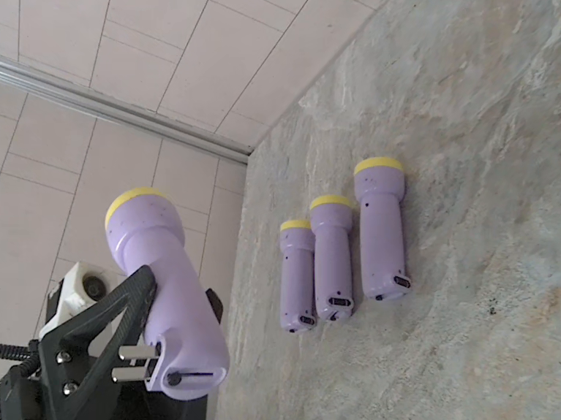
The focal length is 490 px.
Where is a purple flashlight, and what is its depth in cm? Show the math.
Position in the image: (143, 219)
Opposite edges: (139, 188), (195, 398)
Apparent span = √((195 − 139)² + (398 − 188)²) = 217 px
Actual span ≈ 12.5 cm
Distance = focal length × actual span / apparent span = 490 × 12.5 / 217 = 28.2 cm
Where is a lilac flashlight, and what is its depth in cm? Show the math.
Position in the image: (377, 173)
Opposite edges: (378, 157), (387, 299)
Apparent span = √((387 − 378)² + (299 − 157)²) = 142 px
Actual span ≈ 12.6 cm
Distance = focal length × actual span / apparent span = 490 × 12.6 / 142 = 43.5 cm
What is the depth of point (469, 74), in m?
0.435
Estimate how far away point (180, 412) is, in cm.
26.5
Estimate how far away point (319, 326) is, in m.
0.560
